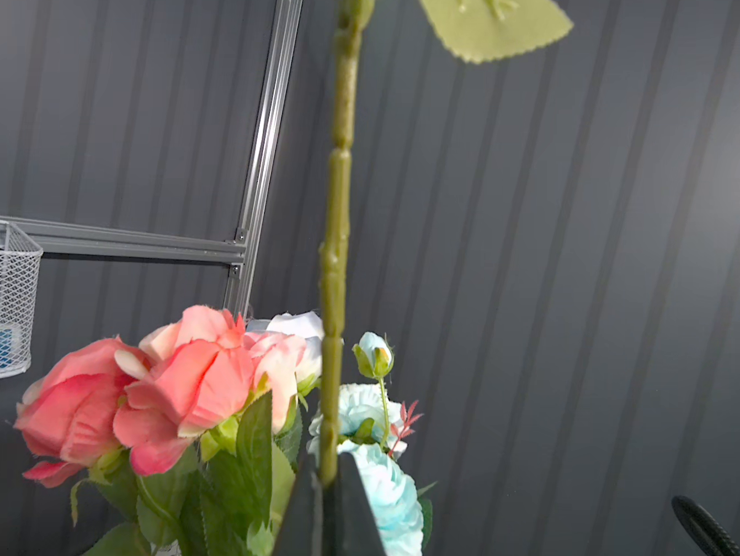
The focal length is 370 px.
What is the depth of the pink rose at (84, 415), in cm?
18.1
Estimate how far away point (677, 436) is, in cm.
42.7
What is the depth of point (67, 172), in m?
0.450
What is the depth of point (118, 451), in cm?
19.8
